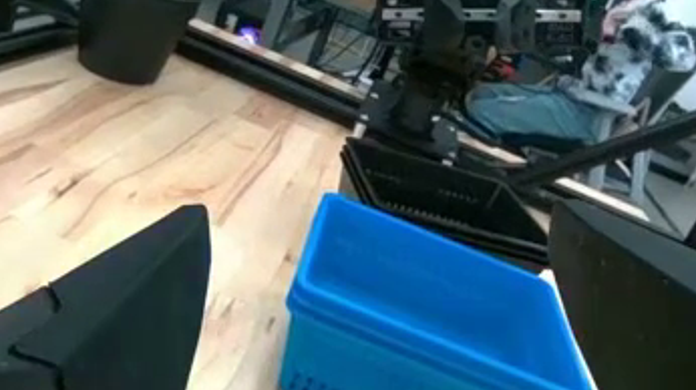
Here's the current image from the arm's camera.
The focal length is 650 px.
TCP to the blue basket near (431, 352) along tool axis (cm) = 14.6
the blue basket near (431, 352) left or right of hand = right
